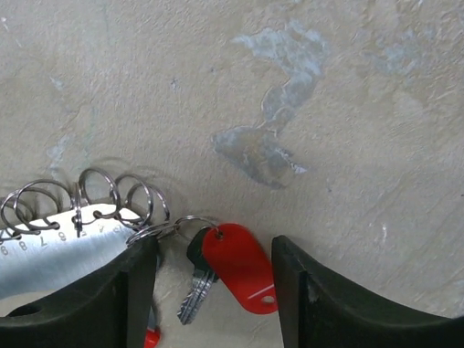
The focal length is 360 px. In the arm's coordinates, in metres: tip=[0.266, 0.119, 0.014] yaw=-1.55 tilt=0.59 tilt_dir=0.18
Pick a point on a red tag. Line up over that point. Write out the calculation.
Red tag: pixel (233, 253)
Going straight down, the gripper lands at: (213, 243)
Gap right in the image ~ 0.009 m
Gap up in the image ~ -0.004 m
Image right, in the arm's axes = (cos(yaw), sin(yaw)) = (cos(-1.55), sin(-1.55)) = (0.021, -1.000)
Image up, in the arm's axes = (-sin(yaw), cos(yaw)) = (1.000, 0.021)
Move = gap right * image right + gap up * image up = 0.009 * (0.021, -1.000) + (-0.004) * (1.000, 0.021) = (-0.004, -0.009) m
New position = tip + move = (0.266, 0.119) + (-0.004, -0.009) = (0.262, 0.110) m
Length of the move = sqrt((-0.004)**2 + (-0.009)**2) = 0.010 m
Lined up already (within 0.02 m)? 0.010 < 0.02, so yes
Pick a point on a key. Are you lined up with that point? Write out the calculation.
Key: pixel (205, 278)
Going straight down, the gripper lands at: (213, 243)
Gap right in the image ~ -0.004 m
Gap up in the image ~ -0.018 m
Image right, in the arm's axes = (cos(yaw), sin(yaw)) = (cos(-1.55), sin(-1.55)) = (0.021, -1.000)
Image up, in the arm's axes = (-sin(yaw), cos(yaw)) = (1.000, 0.021)
Move = gap right * image right + gap up * image up = -0.004 * (0.021, -1.000) + (-0.018) * (1.000, 0.021) = (-0.018, 0.004) m
New position = tip + move = (0.266, 0.119) + (-0.018, 0.004) = (0.248, 0.123) m
Length of the move = sqrt((-0.018)**2 + 0.004**2) = 0.018 m
Lined up (within 0.02 m)? 0.018 < 0.02, so yes
